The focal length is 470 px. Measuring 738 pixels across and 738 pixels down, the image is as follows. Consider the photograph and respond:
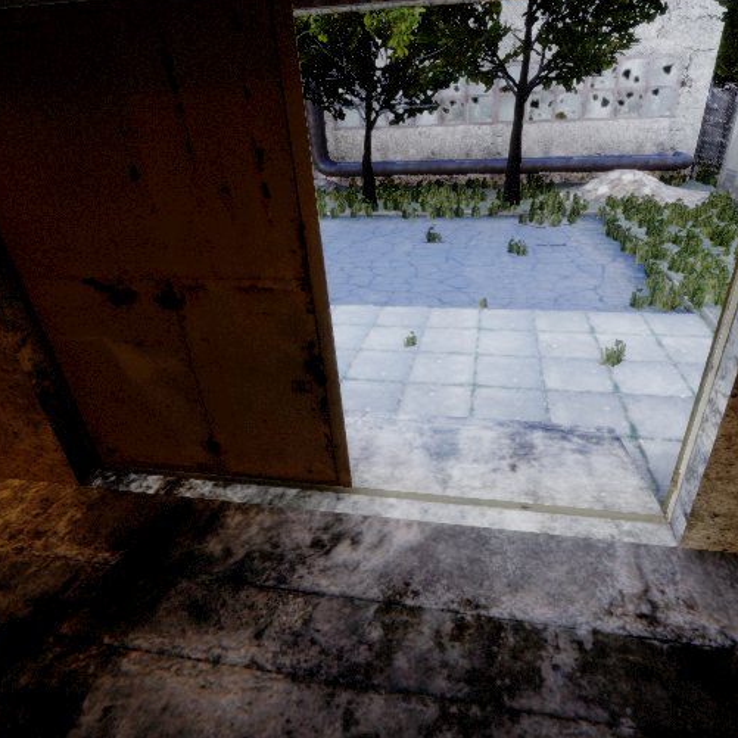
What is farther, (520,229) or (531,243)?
(520,229)

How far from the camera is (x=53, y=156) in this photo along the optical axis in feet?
11.9

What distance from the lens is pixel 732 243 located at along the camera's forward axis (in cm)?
1197

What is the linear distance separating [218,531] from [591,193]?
19.4m

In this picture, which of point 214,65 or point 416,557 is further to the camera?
point 416,557

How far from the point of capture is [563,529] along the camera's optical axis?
3.91 metres

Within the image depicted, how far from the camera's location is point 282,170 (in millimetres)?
3255

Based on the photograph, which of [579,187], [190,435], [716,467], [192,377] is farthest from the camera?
[579,187]

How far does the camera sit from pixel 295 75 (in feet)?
9.67

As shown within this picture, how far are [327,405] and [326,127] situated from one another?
2370cm

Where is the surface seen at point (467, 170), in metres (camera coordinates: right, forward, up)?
(4.62, 21.39, 9.23)

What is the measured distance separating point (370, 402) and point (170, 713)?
163 inches

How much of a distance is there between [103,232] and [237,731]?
3588mm

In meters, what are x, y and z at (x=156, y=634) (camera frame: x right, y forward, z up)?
(-1.49, 3.52, -1.88)

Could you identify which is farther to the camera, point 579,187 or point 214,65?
point 579,187

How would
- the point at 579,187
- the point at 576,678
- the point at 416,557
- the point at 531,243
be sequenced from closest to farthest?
the point at 576,678 → the point at 416,557 → the point at 531,243 → the point at 579,187

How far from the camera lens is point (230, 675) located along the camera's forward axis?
320cm

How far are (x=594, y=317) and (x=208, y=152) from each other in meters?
7.48

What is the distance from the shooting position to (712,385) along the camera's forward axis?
10.4 feet

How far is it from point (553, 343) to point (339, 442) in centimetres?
492

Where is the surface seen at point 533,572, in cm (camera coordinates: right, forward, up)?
(129, 359, -158)

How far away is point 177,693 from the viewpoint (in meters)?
3.15

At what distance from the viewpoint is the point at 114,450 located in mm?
5102
